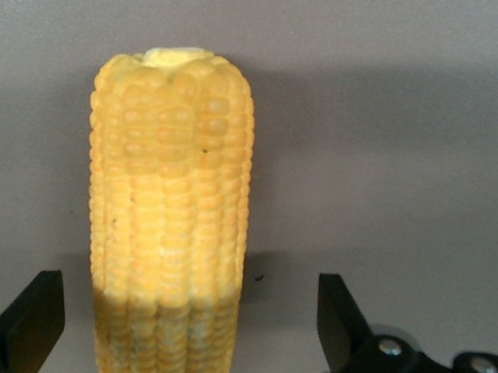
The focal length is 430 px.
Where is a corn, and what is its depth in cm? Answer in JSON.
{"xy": [171, 110], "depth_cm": 11.4}
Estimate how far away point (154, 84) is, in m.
0.115
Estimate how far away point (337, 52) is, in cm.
15.2
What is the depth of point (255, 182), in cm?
16.2
